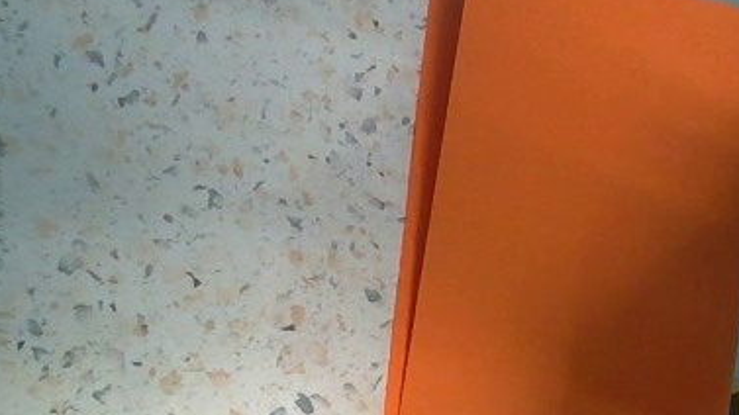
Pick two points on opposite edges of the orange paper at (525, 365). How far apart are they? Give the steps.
Physical size ≈ 8.0 cm
Edges: (394, 347), (728, 394)
Apparent size = √((728 − 394)² + (394 − 347)²) = 337 px
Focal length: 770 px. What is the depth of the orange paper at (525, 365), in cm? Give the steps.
Distance from the camera = focal length × physical size / apparent size = 770 × 8.0 / 337 = 18.3 cm
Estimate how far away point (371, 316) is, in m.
0.162
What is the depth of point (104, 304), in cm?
13.1
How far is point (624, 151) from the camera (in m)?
0.171
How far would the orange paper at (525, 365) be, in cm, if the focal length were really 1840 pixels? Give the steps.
Distance from the camera = focal length × physical size / apparent size = 1840 × 8.0 / 337 = 43.7 cm
